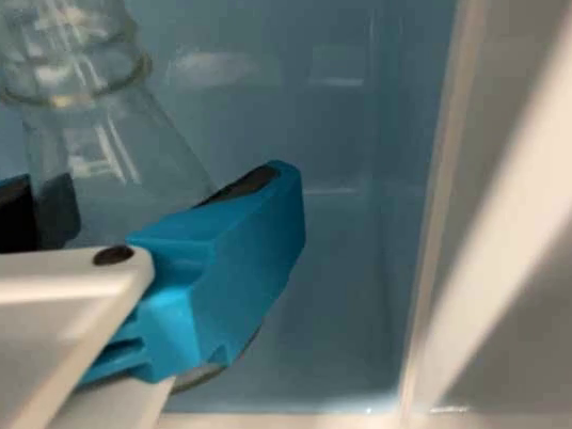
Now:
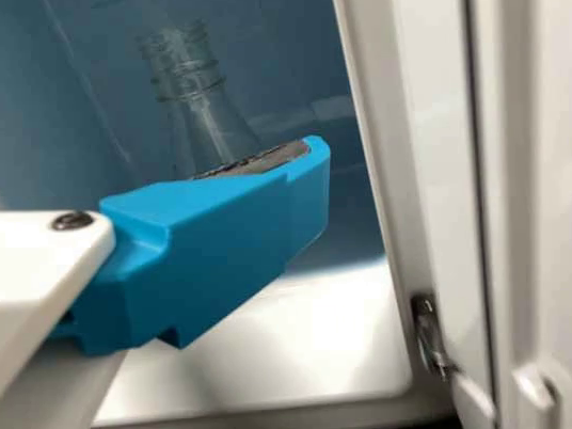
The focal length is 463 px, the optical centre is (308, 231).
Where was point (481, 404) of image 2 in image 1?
out of view
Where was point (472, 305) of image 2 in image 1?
out of view
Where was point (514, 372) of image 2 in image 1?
out of view
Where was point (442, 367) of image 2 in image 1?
out of view
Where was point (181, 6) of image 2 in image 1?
out of view
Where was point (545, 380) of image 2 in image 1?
out of view
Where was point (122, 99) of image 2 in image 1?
out of view
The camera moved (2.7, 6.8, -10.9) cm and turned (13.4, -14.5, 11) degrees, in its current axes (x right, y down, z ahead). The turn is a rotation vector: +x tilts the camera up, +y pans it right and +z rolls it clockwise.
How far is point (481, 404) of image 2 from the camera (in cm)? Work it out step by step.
In image 1: out of view, so can't triangulate
Depth by eye ≈ 14.8 cm
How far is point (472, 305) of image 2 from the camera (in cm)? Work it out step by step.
In image 1: out of view, so can't triangulate
Depth by eye ≈ 12.9 cm
